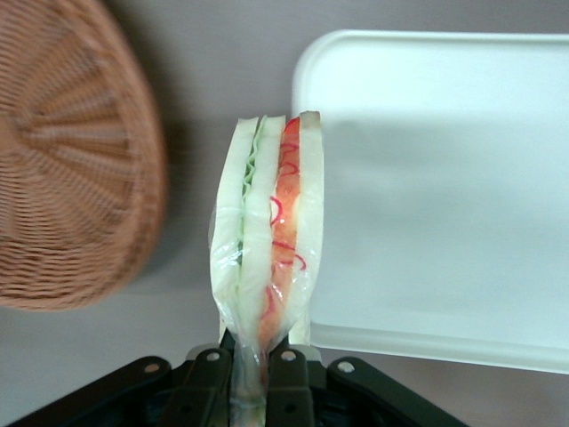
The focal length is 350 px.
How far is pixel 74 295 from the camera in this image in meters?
0.288

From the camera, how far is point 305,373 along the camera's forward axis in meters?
0.108

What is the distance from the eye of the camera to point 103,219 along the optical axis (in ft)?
0.972

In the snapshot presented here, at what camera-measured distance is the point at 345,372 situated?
10.6cm

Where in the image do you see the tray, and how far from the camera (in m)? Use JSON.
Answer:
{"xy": [444, 196], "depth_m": 0.261}

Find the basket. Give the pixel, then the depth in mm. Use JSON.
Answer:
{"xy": [71, 161], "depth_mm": 276}

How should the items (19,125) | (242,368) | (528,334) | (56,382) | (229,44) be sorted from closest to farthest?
(242,368)
(229,44)
(19,125)
(528,334)
(56,382)

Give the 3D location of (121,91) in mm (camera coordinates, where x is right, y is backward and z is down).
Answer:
(-100, -207, -76)

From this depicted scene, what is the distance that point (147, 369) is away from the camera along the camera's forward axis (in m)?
0.106

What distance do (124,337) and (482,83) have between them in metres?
0.403

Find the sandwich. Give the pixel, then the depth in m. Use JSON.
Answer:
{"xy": [268, 240], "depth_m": 0.133}

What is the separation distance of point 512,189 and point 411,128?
0.088 m

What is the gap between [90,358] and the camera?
39.4 centimetres

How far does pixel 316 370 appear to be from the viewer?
115 mm

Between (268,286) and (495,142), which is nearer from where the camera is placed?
(268,286)

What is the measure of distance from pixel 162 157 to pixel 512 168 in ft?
0.798

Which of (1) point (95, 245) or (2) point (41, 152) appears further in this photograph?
(1) point (95, 245)

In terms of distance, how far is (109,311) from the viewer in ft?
1.178

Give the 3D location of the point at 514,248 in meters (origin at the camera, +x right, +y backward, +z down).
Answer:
(0.180, -0.271, 0.024)

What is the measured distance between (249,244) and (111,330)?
1.035 ft
